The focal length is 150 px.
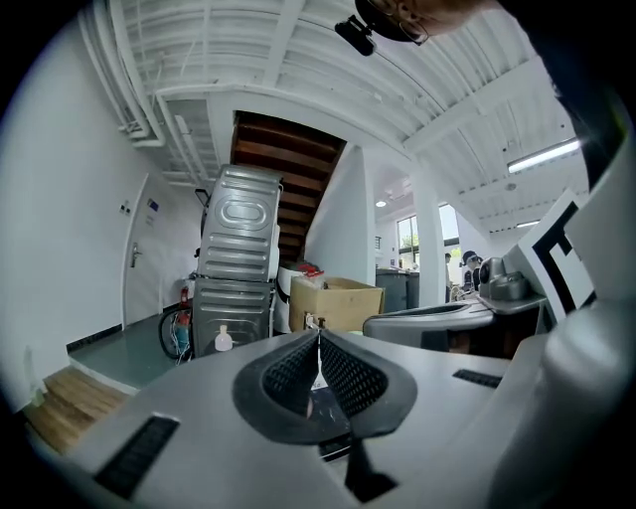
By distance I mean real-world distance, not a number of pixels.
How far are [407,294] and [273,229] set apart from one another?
165.9 cm

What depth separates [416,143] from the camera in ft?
4.38

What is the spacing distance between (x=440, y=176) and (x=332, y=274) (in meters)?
2.36

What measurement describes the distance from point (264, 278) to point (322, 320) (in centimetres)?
47.8

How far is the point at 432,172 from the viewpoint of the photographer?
68.85 inches

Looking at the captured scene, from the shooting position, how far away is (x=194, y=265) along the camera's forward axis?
10.045 feet

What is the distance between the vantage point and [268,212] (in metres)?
1.03

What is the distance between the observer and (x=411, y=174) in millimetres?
1714

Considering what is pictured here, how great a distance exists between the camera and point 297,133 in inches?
55.18

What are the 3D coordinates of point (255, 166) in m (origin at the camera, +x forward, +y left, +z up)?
(1.645, 0.778, 1.121)

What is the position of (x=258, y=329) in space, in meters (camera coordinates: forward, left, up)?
(0.922, 0.401, -0.503)

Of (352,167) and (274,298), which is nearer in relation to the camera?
(274,298)

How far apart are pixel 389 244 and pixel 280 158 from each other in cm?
343.6

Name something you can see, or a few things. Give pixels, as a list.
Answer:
- bottle [224, 340]

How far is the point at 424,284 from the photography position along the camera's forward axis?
4.980 feet

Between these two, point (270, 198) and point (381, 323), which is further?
point (270, 198)

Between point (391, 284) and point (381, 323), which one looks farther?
point (391, 284)

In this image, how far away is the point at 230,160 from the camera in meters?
1.44
